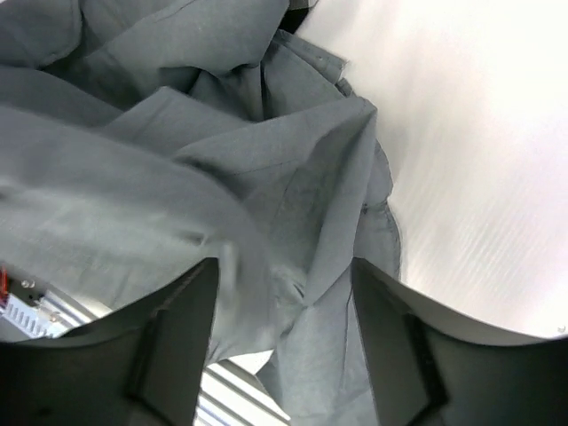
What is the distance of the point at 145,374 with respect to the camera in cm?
7.4

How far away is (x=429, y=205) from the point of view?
0.287 m

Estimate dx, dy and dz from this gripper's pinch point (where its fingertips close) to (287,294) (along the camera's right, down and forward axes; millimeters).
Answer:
(2, 45, 141)

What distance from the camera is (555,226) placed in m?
0.261

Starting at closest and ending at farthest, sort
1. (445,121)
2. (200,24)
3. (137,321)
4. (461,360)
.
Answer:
1. (461,360)
2. (137,321)
3. (200,24)
4. (445,121)

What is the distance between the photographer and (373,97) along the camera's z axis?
289 mm

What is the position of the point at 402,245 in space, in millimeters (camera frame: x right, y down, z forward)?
(98, 24, 297)

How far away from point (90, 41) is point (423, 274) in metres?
0.375

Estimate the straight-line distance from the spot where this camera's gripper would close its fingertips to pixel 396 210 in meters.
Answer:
0.176

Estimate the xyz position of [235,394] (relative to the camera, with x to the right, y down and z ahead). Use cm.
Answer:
(-5.6, 19.1, 37.0)

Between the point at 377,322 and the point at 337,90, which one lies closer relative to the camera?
the point at 377,322

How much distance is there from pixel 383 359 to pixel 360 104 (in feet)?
0.681

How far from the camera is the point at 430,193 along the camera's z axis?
28.5cm

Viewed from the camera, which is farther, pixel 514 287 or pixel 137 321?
pixel 514 287

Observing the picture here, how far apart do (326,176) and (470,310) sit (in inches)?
6.53

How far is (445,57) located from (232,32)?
16.4 cm

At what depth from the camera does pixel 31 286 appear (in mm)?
441

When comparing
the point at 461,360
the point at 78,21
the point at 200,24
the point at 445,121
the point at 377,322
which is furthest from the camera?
the point at 78,21

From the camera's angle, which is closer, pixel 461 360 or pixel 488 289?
pixel 461 360

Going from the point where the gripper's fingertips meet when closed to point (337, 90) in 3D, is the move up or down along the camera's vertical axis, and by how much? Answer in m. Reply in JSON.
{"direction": "up", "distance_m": 0.123}

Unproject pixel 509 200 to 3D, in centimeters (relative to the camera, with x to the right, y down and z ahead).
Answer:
(17.3, -1.3, 26.8)

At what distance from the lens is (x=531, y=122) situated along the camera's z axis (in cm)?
25.7

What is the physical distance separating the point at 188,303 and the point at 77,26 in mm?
338

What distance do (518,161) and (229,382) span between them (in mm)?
342

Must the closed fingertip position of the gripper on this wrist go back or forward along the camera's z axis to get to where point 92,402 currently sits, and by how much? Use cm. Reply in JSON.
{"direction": "back", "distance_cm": 9.1}

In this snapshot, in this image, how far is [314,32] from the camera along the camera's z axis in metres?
0.297

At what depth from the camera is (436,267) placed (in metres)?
0.292
